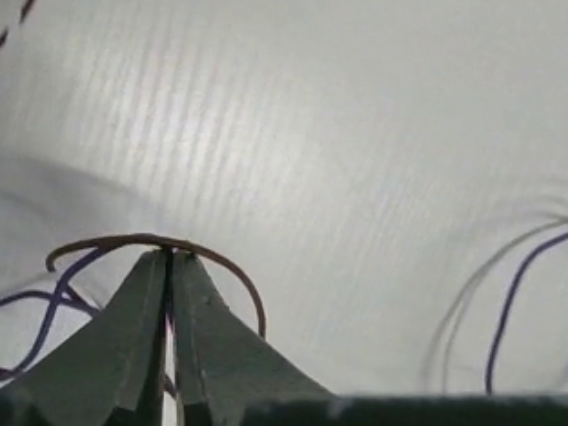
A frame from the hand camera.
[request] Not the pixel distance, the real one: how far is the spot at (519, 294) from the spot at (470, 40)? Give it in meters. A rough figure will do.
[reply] approximately 0.08 meters
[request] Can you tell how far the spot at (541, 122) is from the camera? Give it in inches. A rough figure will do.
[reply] approximately 9 inches
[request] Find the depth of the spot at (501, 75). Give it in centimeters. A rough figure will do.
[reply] approximately 22 centimeters
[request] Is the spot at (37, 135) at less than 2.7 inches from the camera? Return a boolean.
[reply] false
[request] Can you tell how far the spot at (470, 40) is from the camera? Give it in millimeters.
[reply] approximately 211 millimeters
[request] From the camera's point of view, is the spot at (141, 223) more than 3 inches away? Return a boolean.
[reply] true
